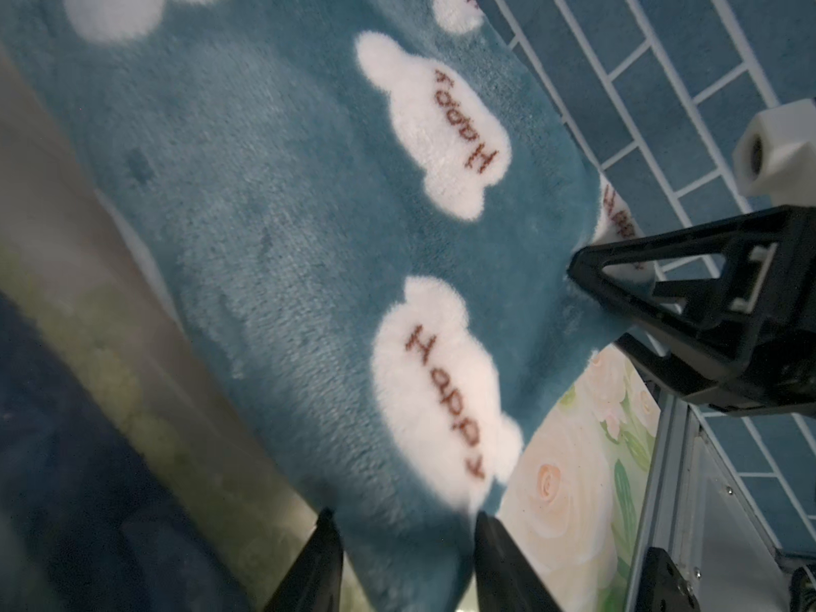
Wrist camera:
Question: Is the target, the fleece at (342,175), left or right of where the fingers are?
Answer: left

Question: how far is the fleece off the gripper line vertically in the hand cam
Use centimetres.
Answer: 7.9 up

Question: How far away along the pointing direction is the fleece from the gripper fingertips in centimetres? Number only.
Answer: 5.0

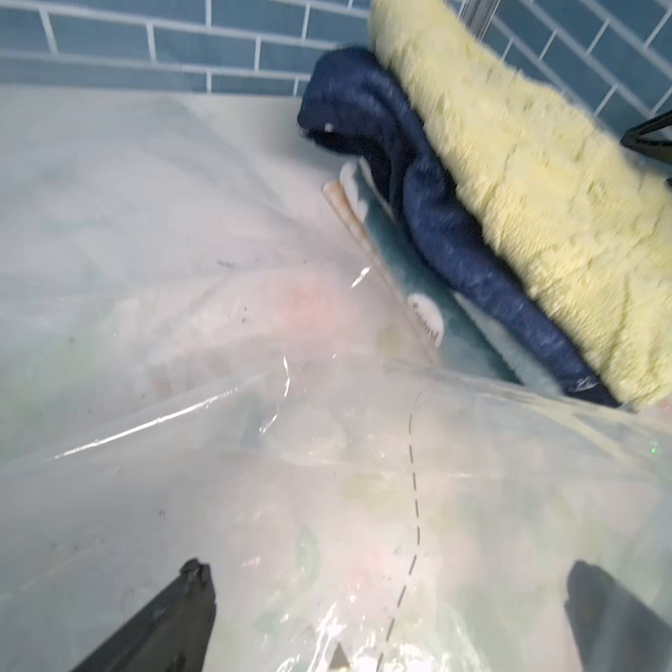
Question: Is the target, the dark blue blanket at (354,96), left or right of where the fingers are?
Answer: left

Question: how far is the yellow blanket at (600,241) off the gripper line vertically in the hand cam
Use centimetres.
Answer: 3.6 up

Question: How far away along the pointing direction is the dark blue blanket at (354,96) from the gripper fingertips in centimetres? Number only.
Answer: 28.0

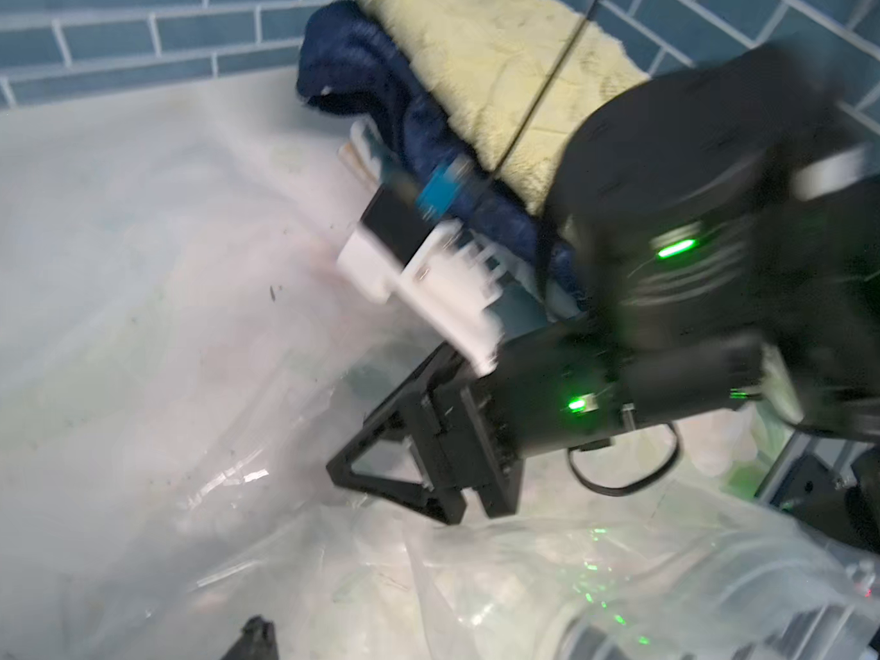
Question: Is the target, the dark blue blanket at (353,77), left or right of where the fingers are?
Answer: left

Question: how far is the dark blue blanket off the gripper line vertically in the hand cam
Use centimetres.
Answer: 14.1 up

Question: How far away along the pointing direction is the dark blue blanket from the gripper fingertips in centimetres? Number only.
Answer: 36.7

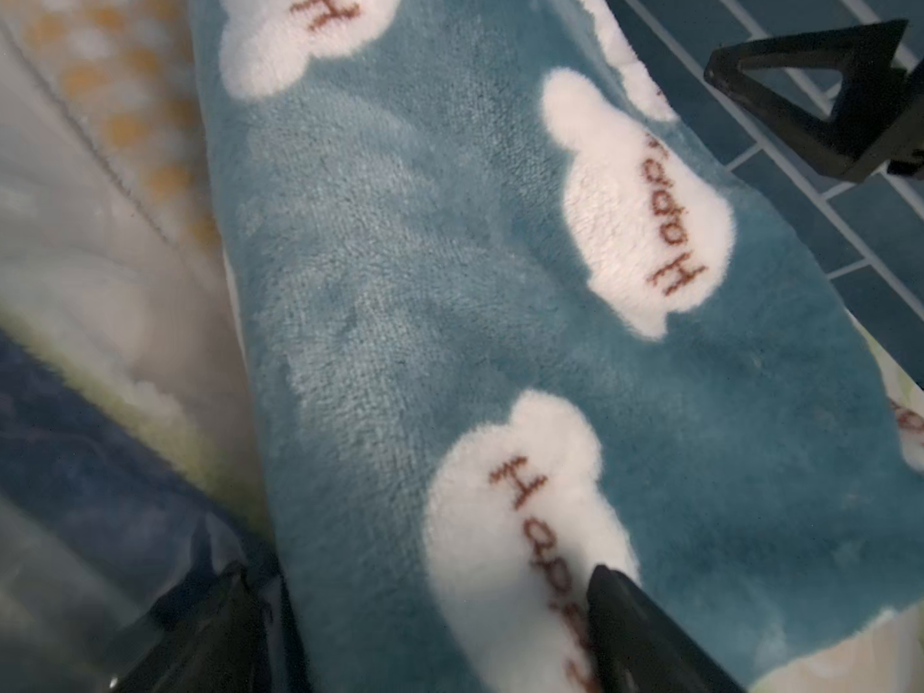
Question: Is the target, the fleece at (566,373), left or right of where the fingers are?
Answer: right

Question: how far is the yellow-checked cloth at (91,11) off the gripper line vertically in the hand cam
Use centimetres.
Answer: 11.4 up

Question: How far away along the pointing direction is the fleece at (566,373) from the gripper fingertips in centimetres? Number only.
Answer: 3.3

